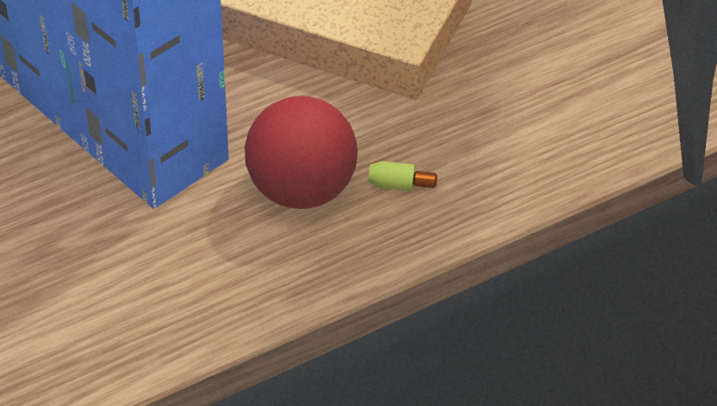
Checking: how far is the ball at pixel (301, 152) from the plug at pixel (400, 176)? Answer in a sentence.
The estimated distance from the plug at pixel (400, 176) to the ball at pixel (301, 152) is 7.5 centimetres.
What's the straight distance from the point at (72, 142) over to the point at (363, 2)? Answer in a sentence.
In the real scene, the point at (72, 142) and the point at (363, 2) are separated by 20.1 centimetres, point to point.
Compute the depth of the point at (633, 341) in camera coordinates. Answer in a sentence.
The depth at the point at (633, 341) is 214.7 centimetres.
Calculate the distance from the point at (231, 79) to the point at (342, 131). Answer in a sentence.
The estimated distance from the point at (342, 131) to the point at (231, 79) is 12.9 centimetres.
What's the depth of the plug at pixel (400, 176) in this frame? Answer in a sentence.
The distance from the camera to the plug at pixel (400, 176) is 103.5 centimetres.
Is the ball at pixel (301, 152) in excess of 61 centimetres from the lens? Answer yes or no.
yes
Looking at this photo, what's the depth of the point at (72, 142)? Answer in a sentence.
Relative to the camera, the point at (72, 142) sits at a depth of 106.6 centimetres.
Need depth of the point at (344, 37) from the camera. Answer in a sentence.
The z-distance from the camera to the point at (344, 37) is 108.6 centimetres.
